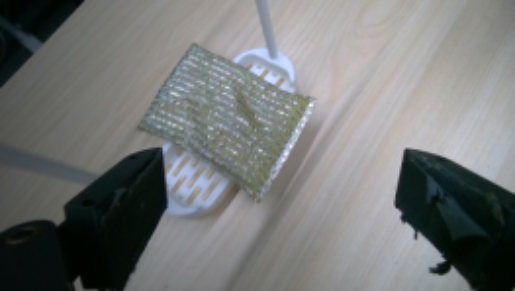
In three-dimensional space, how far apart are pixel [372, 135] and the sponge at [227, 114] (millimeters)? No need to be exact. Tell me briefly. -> The sponge at [227, 114] lies at a distance from pixel [372, 135] of about 121 millimetres.
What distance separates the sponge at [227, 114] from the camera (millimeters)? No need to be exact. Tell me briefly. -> From the lens, the sponge at [227, 114] is about 215 millimetres away.
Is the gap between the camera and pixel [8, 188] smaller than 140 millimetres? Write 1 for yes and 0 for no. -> 0
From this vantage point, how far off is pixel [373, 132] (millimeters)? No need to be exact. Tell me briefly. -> Measured from the camera, pixel [373, 132] is 221 millimetres away.
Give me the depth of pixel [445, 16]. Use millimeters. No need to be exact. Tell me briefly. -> Pixel [445, 16] appears at a camera distance of 245 millimetres.
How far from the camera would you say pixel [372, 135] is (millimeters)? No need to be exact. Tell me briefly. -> Along the camera's viewing axis, pixel [372, 135] is 220 millimetres out.
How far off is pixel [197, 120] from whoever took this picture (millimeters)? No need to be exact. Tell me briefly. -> The camera is separated from pixel [197, 120] by 217 millimetres.
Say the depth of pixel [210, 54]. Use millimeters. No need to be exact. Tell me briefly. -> The range from the camera to pixel [210, 54] is 236 millimetres.
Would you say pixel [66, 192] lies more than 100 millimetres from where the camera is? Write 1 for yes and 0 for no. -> 1
